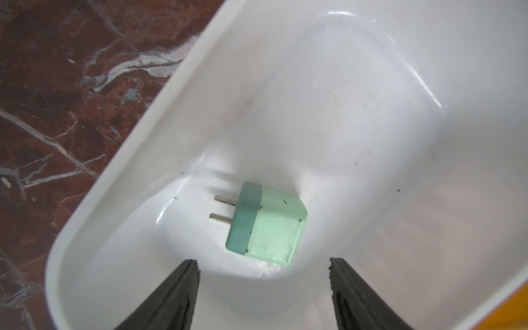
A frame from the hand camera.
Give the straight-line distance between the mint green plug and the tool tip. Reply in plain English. The distance from the fingertips to the mint green plug is 0.026 m.
